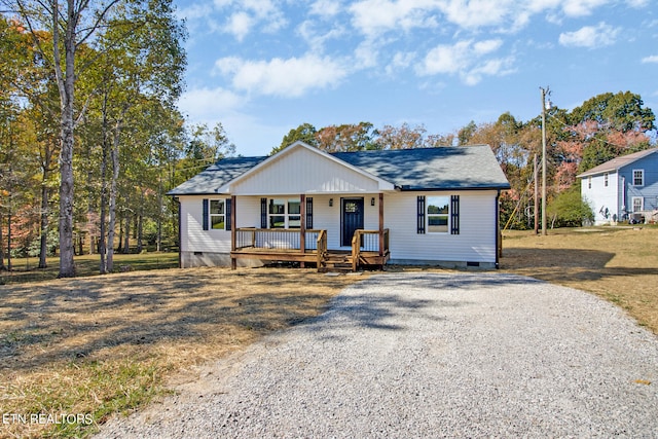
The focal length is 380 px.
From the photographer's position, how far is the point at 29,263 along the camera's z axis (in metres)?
24.5

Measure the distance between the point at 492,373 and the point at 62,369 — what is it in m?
4.53

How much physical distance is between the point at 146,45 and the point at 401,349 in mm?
16214

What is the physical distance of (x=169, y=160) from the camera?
98.1 feet

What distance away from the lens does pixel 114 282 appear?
10.6 meters

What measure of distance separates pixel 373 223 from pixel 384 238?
1.30 meters

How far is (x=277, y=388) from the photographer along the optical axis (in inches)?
141

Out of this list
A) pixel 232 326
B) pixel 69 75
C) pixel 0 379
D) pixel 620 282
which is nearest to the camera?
pixel 0 379

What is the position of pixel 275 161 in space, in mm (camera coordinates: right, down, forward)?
(-1856, -1979, 13078)

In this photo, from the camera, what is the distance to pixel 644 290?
8250 millimetres

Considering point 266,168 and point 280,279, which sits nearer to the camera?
point 280,279

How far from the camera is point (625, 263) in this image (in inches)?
499

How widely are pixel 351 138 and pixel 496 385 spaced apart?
1557 inches

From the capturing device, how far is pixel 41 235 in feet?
68.6

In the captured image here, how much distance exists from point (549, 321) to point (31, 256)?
36377 millimetres

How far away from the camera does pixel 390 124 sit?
3844 centimetres

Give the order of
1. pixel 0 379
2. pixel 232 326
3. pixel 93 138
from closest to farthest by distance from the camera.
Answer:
pixel 0 379 → pixel 232 326 → pixel 93 138

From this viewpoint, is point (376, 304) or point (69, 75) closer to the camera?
point (376, 304)

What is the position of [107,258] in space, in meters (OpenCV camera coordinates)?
(-10.42, 1.84, 17.89)

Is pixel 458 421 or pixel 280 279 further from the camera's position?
pixel 280 279

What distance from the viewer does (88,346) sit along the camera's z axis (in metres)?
4.82

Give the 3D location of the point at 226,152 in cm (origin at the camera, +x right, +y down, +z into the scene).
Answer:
(-955, -624, 3553)

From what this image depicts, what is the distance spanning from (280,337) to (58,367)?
251cm
